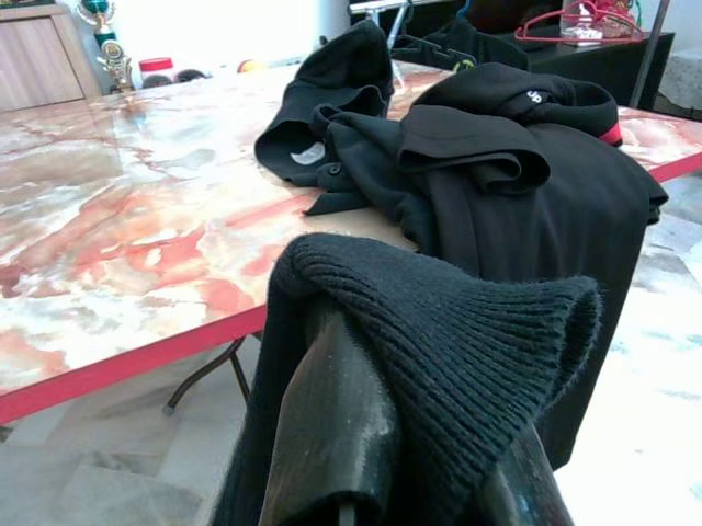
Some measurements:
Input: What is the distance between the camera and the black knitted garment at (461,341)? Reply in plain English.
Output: Looks like 62 mm.
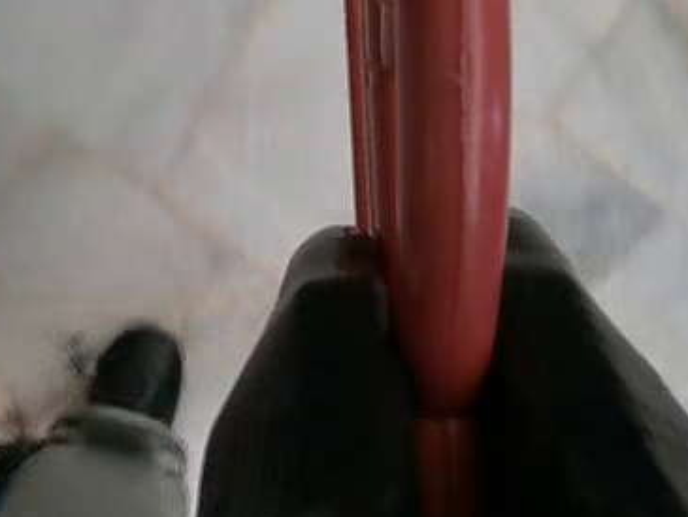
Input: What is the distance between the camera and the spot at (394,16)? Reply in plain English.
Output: Looks like 64 mm.
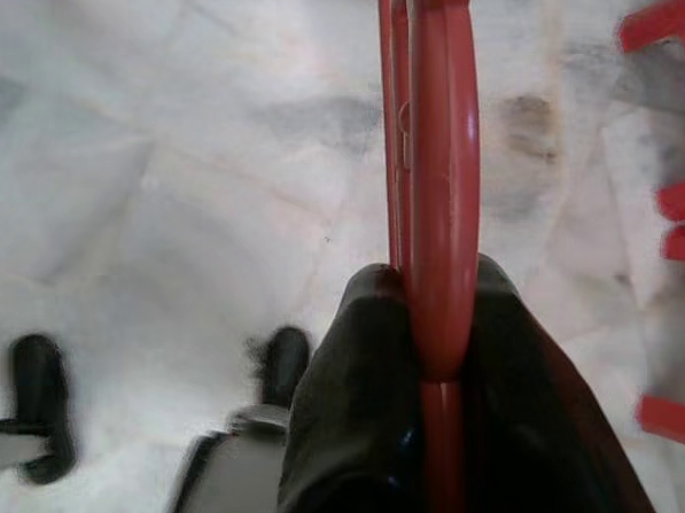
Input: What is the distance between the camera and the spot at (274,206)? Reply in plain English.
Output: Looks like 666 mm.
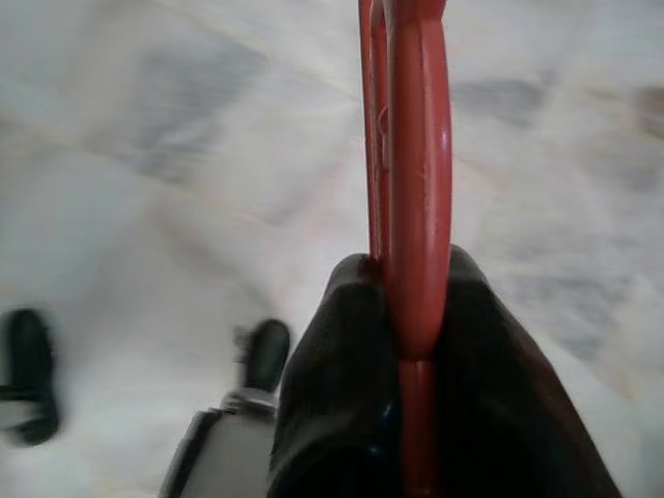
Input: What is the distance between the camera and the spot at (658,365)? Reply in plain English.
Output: Looks like 848 mm.
